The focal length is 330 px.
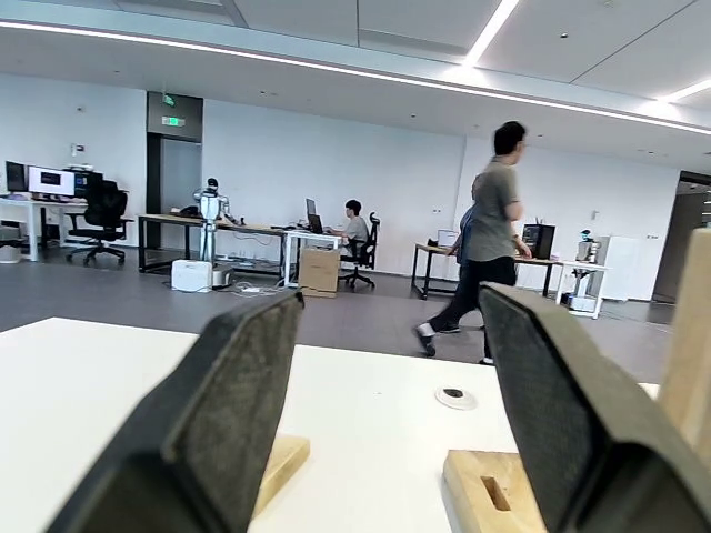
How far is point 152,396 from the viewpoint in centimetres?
5.5

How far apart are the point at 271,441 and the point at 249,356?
0.023 metres

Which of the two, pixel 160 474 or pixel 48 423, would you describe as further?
pixel 48 423

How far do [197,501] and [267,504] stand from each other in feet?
0.883

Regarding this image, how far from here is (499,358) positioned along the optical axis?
85mm

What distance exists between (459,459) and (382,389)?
0.628ft

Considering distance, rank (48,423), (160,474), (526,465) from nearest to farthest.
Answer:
(160,474) < (526,465) < (48,423)

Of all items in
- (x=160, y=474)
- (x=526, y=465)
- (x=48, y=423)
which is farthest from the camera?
(x=48, y=423)

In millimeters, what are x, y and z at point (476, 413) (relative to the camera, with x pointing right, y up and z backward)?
(139, -180, -467)

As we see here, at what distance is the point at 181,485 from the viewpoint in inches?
2.02

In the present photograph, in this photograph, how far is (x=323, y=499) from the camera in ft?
0.943

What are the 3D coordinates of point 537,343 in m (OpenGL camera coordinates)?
(0.032, -0.012, -0.066)

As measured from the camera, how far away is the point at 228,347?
63 millimetres

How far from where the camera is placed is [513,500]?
0.273 meters

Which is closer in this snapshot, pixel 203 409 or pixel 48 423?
pixel 203 409

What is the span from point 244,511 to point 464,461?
0.970 feet

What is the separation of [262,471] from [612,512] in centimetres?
6.5

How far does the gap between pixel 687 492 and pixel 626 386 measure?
17 millimetres

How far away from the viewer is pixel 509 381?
0.261ft

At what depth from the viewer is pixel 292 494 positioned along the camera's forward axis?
287 mm

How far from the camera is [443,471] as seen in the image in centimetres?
33.3

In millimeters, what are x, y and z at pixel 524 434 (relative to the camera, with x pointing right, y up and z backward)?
(32, -33, -73)

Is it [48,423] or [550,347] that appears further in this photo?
[48,423]
